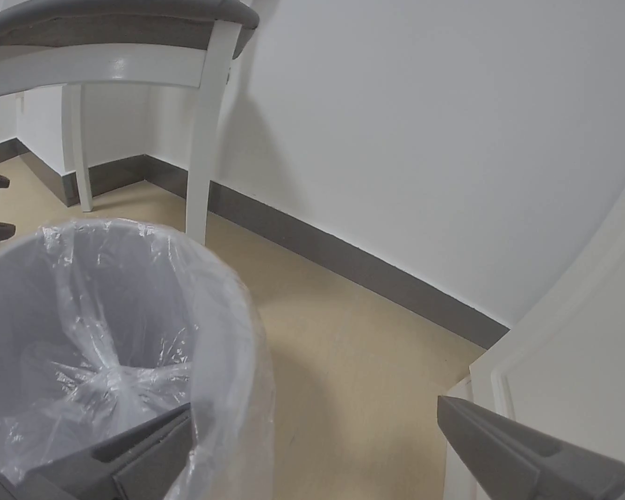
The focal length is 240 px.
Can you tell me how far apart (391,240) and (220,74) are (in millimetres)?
460

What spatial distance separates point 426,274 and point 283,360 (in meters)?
0.385

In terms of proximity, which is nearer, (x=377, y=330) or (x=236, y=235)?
(x=377, y=330)

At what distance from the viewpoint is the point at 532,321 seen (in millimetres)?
264

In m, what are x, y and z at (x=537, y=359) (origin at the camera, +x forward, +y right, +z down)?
(0.220, 0.297, 0.135)

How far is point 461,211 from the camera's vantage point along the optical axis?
0.456 metres

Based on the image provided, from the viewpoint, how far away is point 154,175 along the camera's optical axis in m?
0.720

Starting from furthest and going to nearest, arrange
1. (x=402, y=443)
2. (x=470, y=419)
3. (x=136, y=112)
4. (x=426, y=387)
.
(x=136, y=112), (x=426, y=387), (x=402, y=443), (x=470, y=419)

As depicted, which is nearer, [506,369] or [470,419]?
[470,419]

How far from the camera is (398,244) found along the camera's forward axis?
1.767 feet

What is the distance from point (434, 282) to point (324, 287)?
270mm

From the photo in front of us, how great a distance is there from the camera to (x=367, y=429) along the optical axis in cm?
30.9

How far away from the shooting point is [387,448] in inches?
11.26

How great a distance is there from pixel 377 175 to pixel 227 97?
0.416 m

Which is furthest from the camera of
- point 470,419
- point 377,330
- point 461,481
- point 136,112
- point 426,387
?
point 136,112

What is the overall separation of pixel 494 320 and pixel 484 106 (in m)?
0.494

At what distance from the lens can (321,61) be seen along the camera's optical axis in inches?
17.29

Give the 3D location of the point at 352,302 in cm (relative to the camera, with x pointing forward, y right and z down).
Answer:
(55.3, 9.5, 12.2)

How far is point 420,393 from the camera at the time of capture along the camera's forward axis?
38.8cm

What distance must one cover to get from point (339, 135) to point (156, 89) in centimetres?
59.8

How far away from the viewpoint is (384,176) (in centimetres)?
49.4

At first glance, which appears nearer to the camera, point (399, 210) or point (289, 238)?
point (399, 210)

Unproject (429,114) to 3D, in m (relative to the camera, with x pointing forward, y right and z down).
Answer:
(0.410, 0.220, -0.266)
